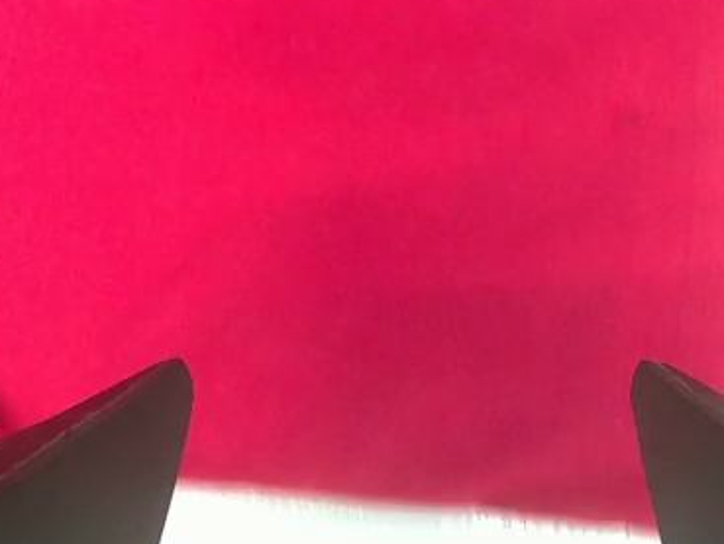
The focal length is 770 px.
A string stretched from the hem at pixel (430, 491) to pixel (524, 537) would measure thirty-five millimetres.
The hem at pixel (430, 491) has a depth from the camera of two hundred fifty-nine millimetres.
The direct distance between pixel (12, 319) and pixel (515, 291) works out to one hundred eighty-six millimetres.
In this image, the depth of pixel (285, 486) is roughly two hundred seventy-one millimetres.
